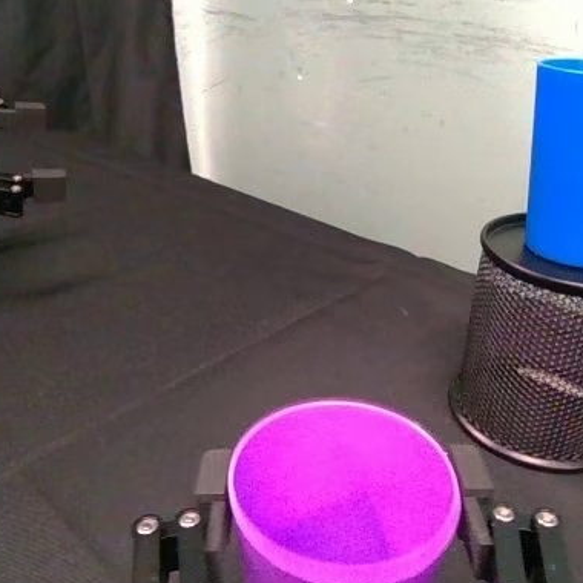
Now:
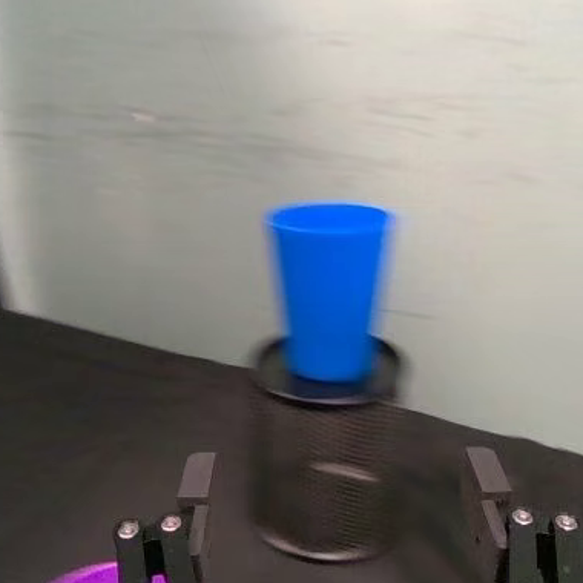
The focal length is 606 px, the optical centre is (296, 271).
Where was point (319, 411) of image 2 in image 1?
[562, 296]
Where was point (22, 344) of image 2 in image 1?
[215, 208]
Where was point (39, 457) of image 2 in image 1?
[231, 310]
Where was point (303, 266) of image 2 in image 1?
[573, 124]
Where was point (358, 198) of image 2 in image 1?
hidden
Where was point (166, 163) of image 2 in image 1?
[366, 49]
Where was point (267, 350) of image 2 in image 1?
[495, 228]
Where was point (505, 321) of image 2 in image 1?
out of view
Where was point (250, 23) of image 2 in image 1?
out of view
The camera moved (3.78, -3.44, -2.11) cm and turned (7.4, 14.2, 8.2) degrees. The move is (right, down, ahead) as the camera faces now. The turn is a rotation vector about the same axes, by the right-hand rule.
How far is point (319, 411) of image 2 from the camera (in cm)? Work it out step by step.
In image 1: (562, 296)
Lens distortion: small
Corrected for the turn = (562, 296) rotated by (-7.4, -14.2, -8.2) degrees = (406, 345)
Disparity in x = 406 − 319 = 87 px
Pixels from centre = 406 − 296 = 110 px
Depth = (focal length × move right − pixels from centre × move ahead) / disparity = (606 × 3.78 − 110 × (-2.11)) / 87 = (2290.68 − (-232.1)) / 87 = 2522.78 / 87 = 29.0 cm
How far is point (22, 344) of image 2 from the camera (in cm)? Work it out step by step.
In image 1: (215, 208)
Lens distortion: small
Corrected for the turn = (215, 208) rotated by (-7.4, -14.2, -8.2) degrees = (51, 309)
Disparity in y = 309 − 344 = -35 px
Pixels from centre = 309 − 271 = 38 px
Depth = (focal length × move down − pixels from centre × move ahead) / disparity = (606 × (-3.44) − 38 × (-2.11)) / (-35) = (-2084.64 − (-80.18)) / (-35) = -2004.46 / (-35) = 57.3 cm
